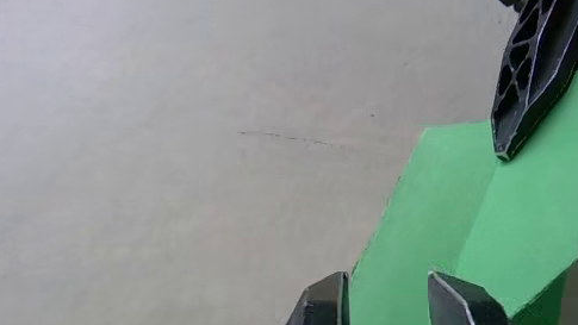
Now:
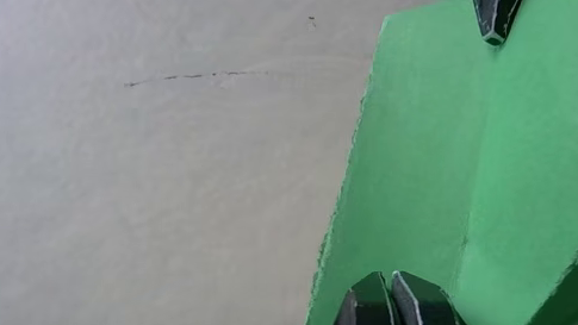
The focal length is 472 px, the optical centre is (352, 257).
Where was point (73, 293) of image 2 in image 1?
[183, 264]
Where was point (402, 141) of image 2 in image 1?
[424, 213]
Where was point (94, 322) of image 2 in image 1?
[194, 286]
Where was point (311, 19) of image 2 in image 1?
[372, 116]
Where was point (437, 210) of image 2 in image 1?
[439, 265]
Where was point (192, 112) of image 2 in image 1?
[283, 162]
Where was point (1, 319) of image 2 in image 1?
[133, 270]
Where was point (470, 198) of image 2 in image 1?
[462, 262]
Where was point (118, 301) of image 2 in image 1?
[212, 277]
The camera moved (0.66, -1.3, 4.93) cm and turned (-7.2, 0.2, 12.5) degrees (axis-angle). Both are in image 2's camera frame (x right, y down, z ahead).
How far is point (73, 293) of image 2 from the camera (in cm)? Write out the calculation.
Match in image 1: (183, 264)
Lens distortion: small
With the camera's turn undone = (183, 264) rotated by (7.2, -0.2, -12.5) degrees = (180, 242)
Parallax in x = 180 − 73 = 107 px
Pixels from centre = 180 − 352 = -172 px
Depth = (focal length × move right − pixels from centre × move ahead) / parallax = (472 × 0.66 − (-172) × 4.93) / 107 = (311.52 − (-847.96)) / 107 = 1159.48 / 107 = 10.8 cm
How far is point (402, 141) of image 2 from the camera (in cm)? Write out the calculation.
Match in image 1: (424, 213)
Lens distortion: small
With the camera's turn undone = (424, 213) rotated by (7.2, -0.2, -12.5) degrees = (406, 138)
Parallax in x = 406 − 402 = 4 px, too small to triangulate
Depth ≈ 12.5 cm
